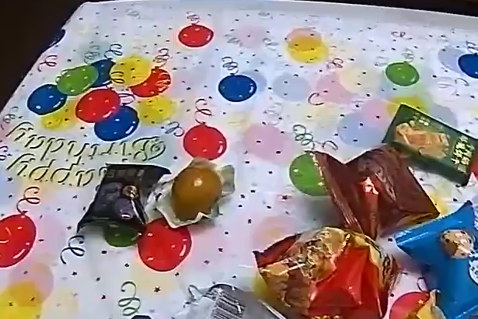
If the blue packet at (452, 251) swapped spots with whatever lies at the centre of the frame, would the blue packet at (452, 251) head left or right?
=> left
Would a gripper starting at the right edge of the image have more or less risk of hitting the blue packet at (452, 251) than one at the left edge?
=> more
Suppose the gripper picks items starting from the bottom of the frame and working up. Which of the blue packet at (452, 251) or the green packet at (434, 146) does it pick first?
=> the blue packet
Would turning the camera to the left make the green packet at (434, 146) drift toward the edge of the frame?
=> yes
